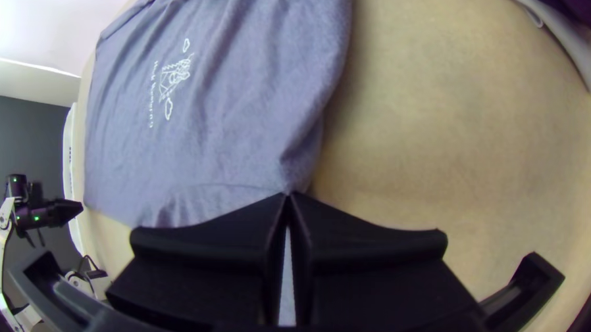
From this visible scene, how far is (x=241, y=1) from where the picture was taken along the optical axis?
139 millimetres

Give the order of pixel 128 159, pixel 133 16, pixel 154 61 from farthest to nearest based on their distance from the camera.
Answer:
pixel 133 16
pixel 128 159
pixel 154 61

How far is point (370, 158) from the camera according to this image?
0.120 metres

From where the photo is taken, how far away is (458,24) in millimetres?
89

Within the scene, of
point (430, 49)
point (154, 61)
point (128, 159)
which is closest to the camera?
point (430, 49)

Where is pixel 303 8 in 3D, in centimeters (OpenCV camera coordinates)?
(0.6, -10.2, 12.2)

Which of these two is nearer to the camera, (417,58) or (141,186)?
(417,58)

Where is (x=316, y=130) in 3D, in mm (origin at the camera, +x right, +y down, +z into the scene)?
(11, -19, 123)

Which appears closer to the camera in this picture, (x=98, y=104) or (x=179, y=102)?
(x=179, y=102)

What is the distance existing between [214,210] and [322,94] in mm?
111

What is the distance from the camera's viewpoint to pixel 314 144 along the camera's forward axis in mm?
124

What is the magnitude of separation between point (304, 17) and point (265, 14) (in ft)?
0.105

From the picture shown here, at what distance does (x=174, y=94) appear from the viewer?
0.189 meters

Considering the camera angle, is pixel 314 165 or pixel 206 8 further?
pixel 206 8

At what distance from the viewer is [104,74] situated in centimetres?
30.8

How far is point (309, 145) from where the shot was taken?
4.88 inches

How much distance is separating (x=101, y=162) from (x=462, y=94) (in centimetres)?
49.3

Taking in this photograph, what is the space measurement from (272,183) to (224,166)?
0.138 feet

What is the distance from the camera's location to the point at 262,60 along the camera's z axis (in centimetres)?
13.5

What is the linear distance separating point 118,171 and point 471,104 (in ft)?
1.298

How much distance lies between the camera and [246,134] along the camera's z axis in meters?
0.142

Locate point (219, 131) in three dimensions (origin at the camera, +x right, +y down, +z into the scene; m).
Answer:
(-0.054, -0.024, 0.153)

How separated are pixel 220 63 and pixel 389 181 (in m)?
0.144
